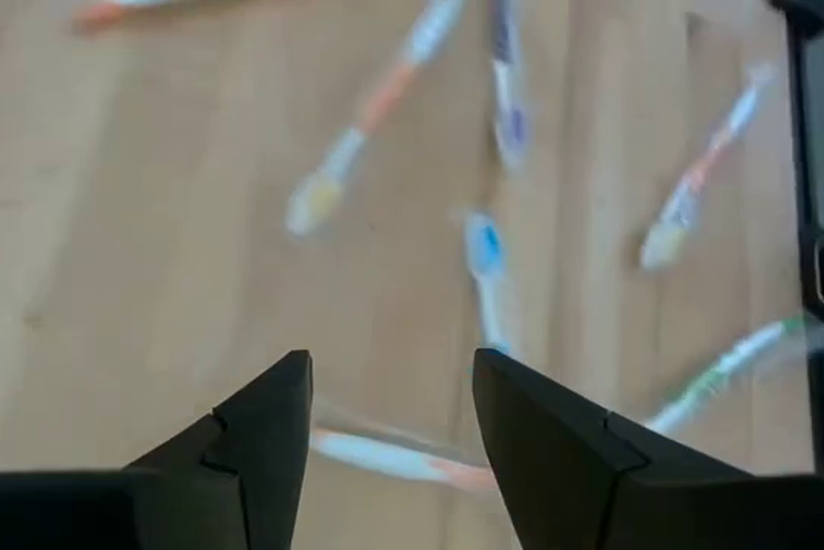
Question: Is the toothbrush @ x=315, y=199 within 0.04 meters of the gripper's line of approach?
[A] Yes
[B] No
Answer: [A] Yes

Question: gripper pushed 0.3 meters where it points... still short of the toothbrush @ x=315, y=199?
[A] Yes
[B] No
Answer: [B] No

